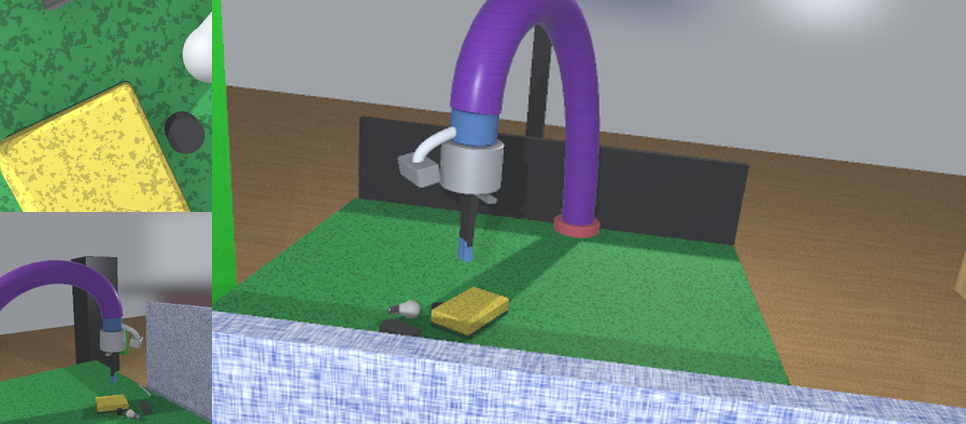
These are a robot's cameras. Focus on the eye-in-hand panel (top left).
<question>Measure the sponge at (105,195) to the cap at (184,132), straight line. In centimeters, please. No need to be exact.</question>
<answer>Approximately 4 centimeters.</answer>
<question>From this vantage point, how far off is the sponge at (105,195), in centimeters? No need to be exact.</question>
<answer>19 centimeters, roughly.</answer>
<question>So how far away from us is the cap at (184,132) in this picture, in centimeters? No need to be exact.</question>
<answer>The camera is 19 centimeters from the cap at (184,132).</answer>
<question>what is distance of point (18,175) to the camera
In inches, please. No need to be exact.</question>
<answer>Point (18,175) sits about 7 inches away.</answer>
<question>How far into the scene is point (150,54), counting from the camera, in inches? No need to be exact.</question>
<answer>I'd estimate 8 inches.</answer>
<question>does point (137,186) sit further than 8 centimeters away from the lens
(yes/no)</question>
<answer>yes</answer>
